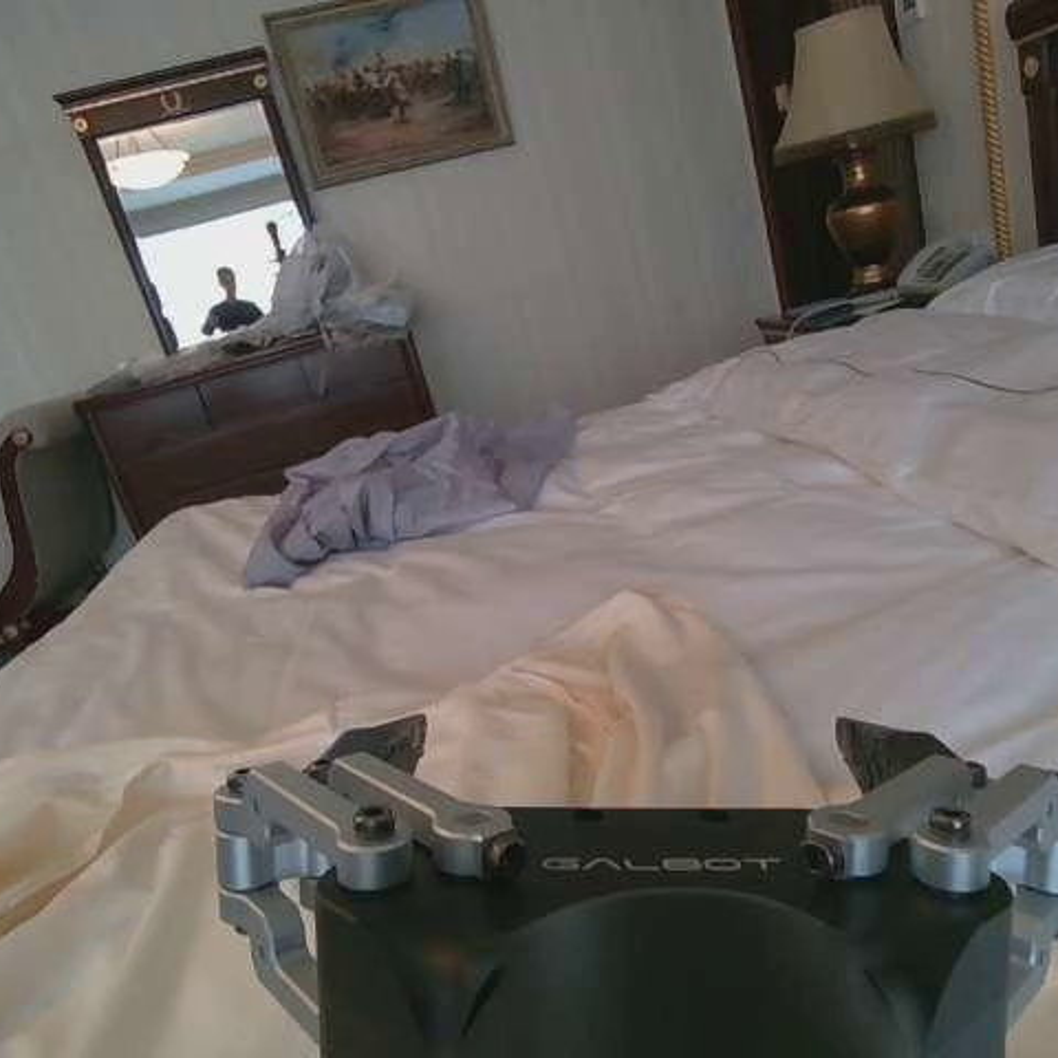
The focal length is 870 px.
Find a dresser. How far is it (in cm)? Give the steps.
Pixel: (206, 430)
Edge pixels: (105, 462), (419, 364)
Size in the image = √((419 − 105)² + (462 − 364)²) = 329 px
Physical size ≈ 112.5 cm
Depth = focal length × physical size ÷ size in the image = 870 × 112.5 ÷ 329 = 297.5 cm
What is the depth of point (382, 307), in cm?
299.8
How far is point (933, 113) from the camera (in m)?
2.261
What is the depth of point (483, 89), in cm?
331.4
